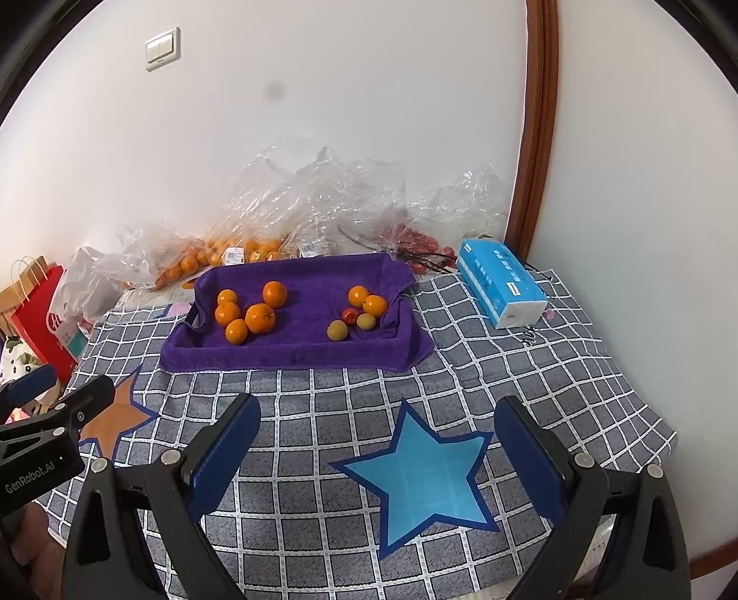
**How far does the purple towel-lined tray @ (296, 353) lie from the point of view of this shot?**
Approximately 34.4 cm

**I need to know if the spot at (549, 132) is closer than 100 cm to the camera.**
Yes

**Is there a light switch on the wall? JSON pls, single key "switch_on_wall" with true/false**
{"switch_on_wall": true}

**Compare the spot at (278, 545) with the blue tissue pack @ (501, 290): which one is closer to the camera?**
The spot at (278, 545)

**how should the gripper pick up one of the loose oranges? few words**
Gently, around its middle, without squeezing hard

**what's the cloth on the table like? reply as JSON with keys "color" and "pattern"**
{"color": "gray and white", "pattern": "grid"}

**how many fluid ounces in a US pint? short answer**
16 fluid ounces

**which is nearer, the spot at (364, 420) or the spot at (438, 468)**
The spot at (438, 468)

